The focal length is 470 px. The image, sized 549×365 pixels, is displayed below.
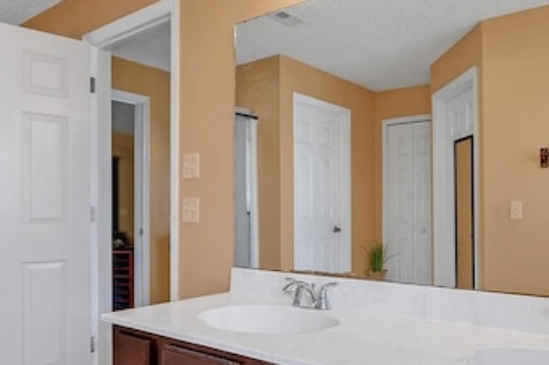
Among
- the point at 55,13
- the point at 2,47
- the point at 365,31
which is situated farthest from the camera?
the point at 55,13

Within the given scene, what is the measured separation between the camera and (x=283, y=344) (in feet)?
3.92

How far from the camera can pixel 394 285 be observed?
5.00ft

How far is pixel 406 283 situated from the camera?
1.50m

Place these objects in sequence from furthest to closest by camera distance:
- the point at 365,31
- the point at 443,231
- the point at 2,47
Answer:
the point at 2,47
the point at 365,31
the point at 443,231

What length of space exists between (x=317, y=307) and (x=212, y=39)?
131cm

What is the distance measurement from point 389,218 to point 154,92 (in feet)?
9.16

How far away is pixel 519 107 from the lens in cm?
129

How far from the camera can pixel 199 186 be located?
7.44ft

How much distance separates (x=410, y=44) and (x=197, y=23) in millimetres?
1128

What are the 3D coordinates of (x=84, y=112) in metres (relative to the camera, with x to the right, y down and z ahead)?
(-1.06, -0.39, 2.99)

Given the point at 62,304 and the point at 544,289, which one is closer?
the point at 544,289

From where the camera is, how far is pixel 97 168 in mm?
3031

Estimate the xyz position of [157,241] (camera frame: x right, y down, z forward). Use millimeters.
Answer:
(-890, 479, 3926)

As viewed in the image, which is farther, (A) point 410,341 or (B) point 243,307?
(B) point 243,307

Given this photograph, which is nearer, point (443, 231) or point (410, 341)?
point (410, 341)

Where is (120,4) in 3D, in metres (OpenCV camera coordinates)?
(-0.80, -0.96, 2.82)

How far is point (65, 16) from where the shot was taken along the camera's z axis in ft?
10.7

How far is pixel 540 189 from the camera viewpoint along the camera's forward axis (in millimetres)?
1228

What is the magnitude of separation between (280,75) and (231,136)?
0.35 meters

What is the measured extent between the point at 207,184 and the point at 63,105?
120cm

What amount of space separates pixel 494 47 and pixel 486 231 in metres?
0.56

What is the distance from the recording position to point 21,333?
2.72m
